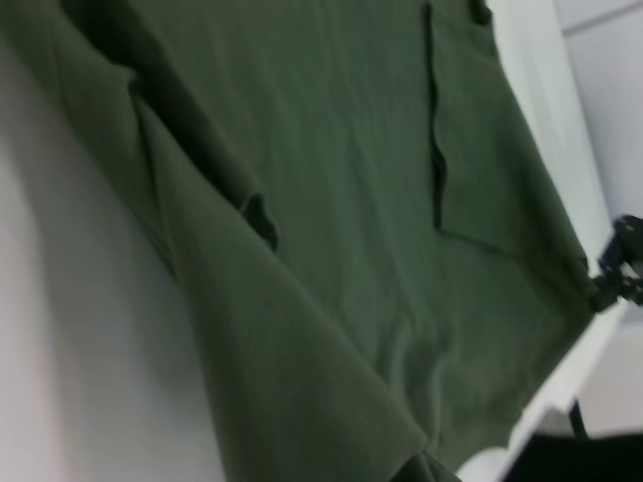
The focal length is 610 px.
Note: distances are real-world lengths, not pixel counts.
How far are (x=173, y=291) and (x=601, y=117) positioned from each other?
75.3 cm

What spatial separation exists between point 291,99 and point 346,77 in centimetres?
5.8

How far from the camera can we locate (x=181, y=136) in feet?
0.78

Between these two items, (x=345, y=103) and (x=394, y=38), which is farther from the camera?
(x=394, y=38)

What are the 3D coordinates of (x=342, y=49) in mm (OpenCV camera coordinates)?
(16, -111, 350)

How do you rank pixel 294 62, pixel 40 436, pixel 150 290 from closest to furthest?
pixel 40 436, pixel 150 290, pixel 294 62

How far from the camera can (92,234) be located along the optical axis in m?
0.20

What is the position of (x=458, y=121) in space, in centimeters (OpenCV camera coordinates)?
(10.8, -9.3, 46.2)

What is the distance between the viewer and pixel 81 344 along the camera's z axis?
190 millimetres

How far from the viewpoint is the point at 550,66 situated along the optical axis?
0.74 metres

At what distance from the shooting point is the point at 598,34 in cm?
79.7

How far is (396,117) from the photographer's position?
38.9 centimetres

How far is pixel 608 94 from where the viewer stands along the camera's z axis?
804 mm

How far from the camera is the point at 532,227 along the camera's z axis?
0.53m

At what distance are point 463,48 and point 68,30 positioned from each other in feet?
1.17

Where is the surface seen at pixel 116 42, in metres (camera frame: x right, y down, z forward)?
(-0.071, -0.073, 0.222)

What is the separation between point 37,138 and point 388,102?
0.783 feet

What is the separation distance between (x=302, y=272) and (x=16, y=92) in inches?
5.51

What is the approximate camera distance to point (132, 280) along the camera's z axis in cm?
20.9

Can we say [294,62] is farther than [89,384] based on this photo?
Yes

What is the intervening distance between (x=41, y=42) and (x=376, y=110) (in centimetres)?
21.5

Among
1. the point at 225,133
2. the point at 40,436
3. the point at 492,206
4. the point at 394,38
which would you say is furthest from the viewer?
the point at 492,206

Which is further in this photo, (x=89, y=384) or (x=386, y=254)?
(x=386, y=254)
